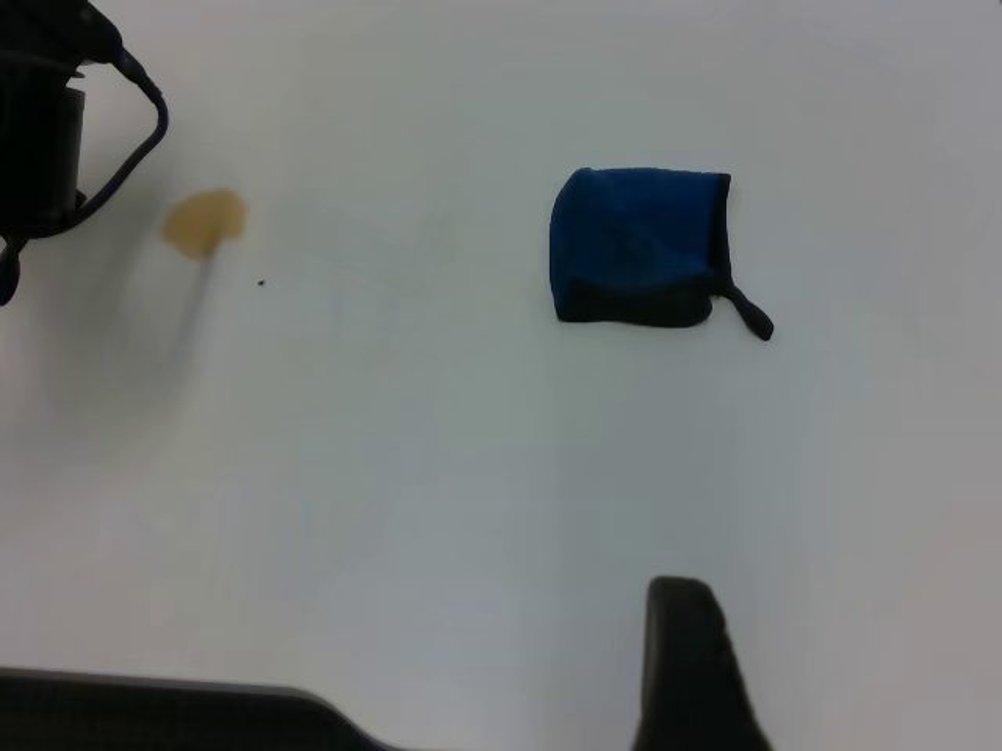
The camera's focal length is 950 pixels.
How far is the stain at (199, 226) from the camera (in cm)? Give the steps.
Physical size ≈ 5.4 cm
Opposite edges: (173, 245), (240, 198)
Size in the image = √((240 − 173)² + (245 − 198)²) = 82 px
Depth = focal length × physical size / size in the image = 950 × 5.4 / 82 = 62.6 cm
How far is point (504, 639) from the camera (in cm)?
48.3
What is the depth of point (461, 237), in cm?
62.0
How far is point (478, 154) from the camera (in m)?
0.659
